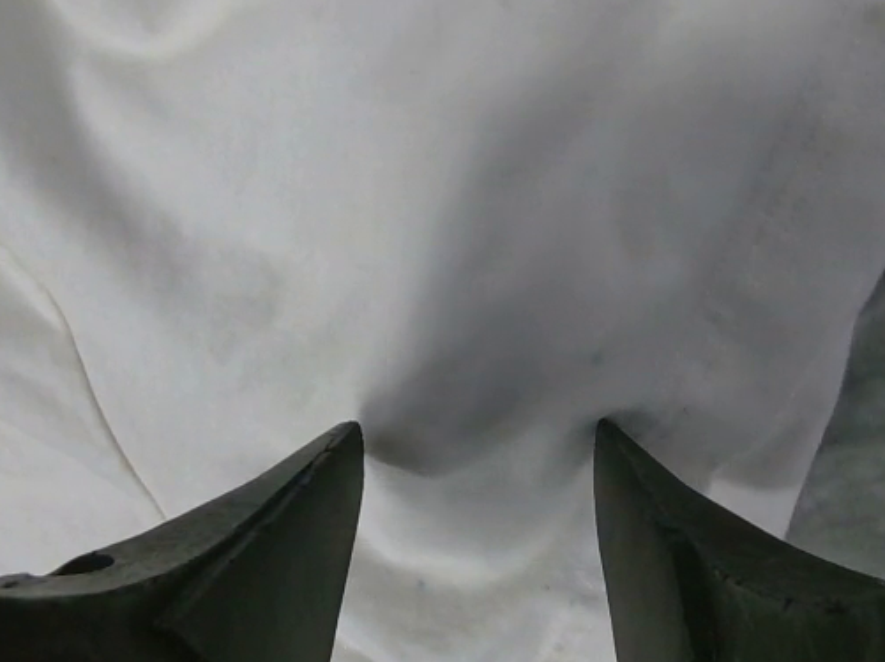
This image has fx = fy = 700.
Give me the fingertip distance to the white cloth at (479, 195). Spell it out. Five centimetres
